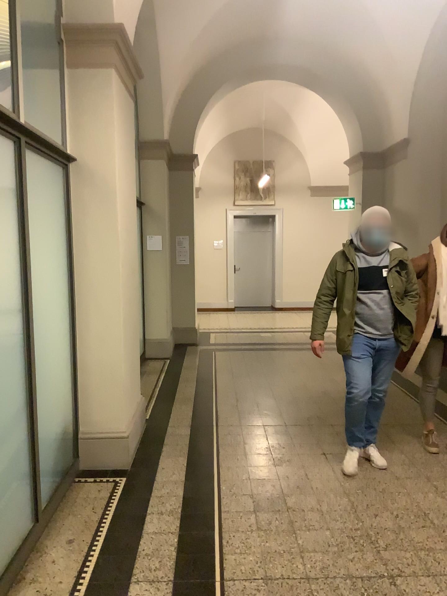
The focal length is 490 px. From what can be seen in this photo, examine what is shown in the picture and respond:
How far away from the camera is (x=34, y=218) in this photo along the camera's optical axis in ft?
9.78

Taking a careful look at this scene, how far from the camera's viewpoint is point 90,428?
3.56 meters

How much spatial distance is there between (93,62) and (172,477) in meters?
2.87

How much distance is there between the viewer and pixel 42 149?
267 cm

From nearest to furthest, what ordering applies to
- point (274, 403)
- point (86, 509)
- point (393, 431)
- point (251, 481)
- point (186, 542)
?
point (186, 542)
point (86, 509)
point (251, 481)
point (393, 431)
point (274, 403)

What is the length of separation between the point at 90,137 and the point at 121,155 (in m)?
0.28

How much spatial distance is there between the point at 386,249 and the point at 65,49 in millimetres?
2569

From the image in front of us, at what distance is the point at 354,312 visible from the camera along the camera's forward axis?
11.3 ft

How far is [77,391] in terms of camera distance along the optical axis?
3545 mm

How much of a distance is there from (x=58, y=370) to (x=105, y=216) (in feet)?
3.65

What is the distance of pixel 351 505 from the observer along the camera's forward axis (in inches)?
119

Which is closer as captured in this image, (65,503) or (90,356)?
(65,503)

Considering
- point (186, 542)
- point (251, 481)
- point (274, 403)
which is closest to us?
point (186, 542)

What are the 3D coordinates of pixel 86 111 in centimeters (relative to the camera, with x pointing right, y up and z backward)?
(-93, 123, -338)

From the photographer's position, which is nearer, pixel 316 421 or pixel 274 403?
pixel 316 421

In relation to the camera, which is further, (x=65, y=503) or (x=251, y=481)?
(x=251, y=481)

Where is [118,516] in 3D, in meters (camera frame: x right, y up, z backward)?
(-0.61, -1.32, -2.90)

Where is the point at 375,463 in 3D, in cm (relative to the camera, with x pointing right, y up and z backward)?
(110, -124, -356)

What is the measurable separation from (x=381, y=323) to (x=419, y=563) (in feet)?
4.80

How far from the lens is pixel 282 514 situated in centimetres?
291

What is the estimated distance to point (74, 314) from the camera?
344 cm

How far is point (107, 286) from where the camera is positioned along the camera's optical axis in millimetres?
3561

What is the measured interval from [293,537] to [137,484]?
1.13 m
